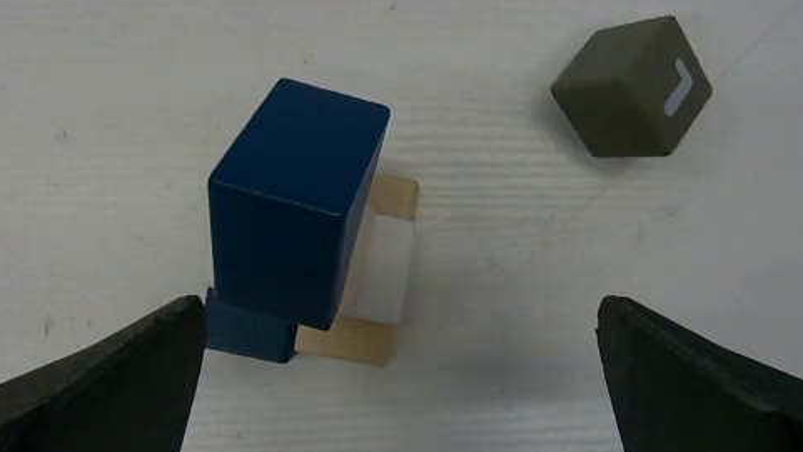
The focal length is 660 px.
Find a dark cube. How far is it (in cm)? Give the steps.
Position in the image: (633, 92)
Edges: (571, 123), (696, 61)
Size in pixels = √((696 − 571)² + (123 − 61)²) = 140 px
True size ≈ 4.0 cm
Distance from the camera = focal length × true size / size in pixels = 660 × 4.0 / 140 = 18.9 cm
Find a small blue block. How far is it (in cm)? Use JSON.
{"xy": [239, 331], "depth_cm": 20.3}
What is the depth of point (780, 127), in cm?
21.2
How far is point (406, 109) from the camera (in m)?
0.218
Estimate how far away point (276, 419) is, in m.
0.215
